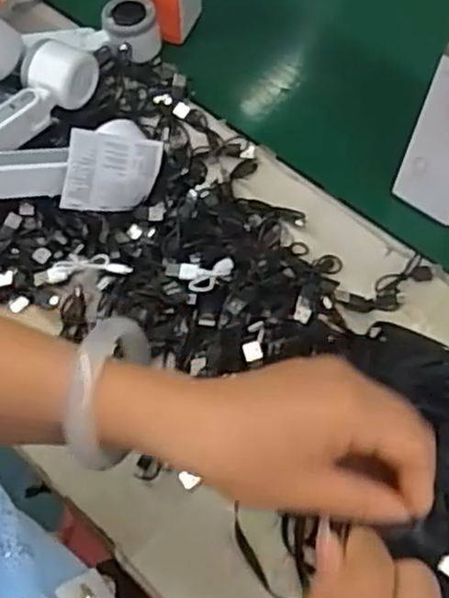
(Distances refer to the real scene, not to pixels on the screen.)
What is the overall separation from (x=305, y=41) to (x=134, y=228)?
342 mm

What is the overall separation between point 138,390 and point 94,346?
3.9cm

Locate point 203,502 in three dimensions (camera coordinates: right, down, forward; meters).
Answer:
(-0.015, 0.143, 0.570)

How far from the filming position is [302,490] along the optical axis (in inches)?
13.58

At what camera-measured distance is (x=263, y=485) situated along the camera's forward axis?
0.346 metres

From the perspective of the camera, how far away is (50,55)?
0.664 metres

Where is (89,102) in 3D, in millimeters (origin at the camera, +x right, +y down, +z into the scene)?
(-133, -193, 696)

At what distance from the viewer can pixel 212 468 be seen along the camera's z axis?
13.79 inches

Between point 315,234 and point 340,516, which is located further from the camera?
point 315,234

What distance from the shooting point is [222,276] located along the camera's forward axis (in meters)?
0.628

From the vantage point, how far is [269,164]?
27.03 inches

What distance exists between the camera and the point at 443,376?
0.601 meters

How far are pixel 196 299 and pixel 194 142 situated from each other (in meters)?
0.181

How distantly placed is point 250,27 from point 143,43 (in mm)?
191

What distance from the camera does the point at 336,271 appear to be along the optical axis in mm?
642

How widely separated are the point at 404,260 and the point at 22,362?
0.380 m

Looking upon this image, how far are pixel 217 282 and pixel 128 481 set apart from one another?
0.548 ft

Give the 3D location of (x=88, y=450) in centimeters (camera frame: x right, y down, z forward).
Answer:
(-6.6, 7.0, 37.4)

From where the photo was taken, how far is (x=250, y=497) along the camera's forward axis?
1.145ft
